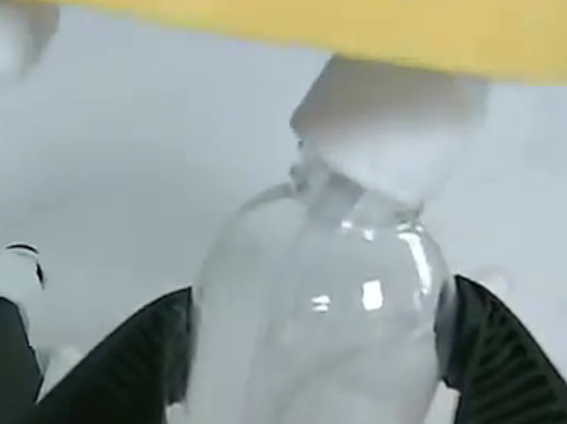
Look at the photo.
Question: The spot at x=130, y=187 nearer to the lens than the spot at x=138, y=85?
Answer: yes

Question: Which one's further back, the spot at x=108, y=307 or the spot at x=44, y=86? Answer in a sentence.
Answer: Of the spot at x=108, y=307 and the spot at x=44, y=86, the camera is farther from the spot at x=44, y=86.

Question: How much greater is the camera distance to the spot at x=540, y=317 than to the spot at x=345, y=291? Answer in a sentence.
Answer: Subtracting the depth of the spot at x=345, y=291 from that of the spot at x=540, y=317 gives 21.0 cm.

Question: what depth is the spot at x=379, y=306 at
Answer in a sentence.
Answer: Looking through the camera, the spot at x=379, y=306 is about 11.7 cm away.

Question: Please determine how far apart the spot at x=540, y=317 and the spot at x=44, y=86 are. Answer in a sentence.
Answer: The distance separating the spot at x=540, y=317 and the spot at x=44, y=86 is roughly 33.7 cm.

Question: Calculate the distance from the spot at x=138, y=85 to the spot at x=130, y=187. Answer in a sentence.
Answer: As the crow flies, the spot at x=138, y=85 to the spot at x=130, y=187 is 11.1 cm.

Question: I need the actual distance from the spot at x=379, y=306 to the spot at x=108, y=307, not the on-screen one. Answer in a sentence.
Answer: Taking depth into account, the spot at x=379, y=306 and the spot at x=108, y=307 are 23.2 cm apart.

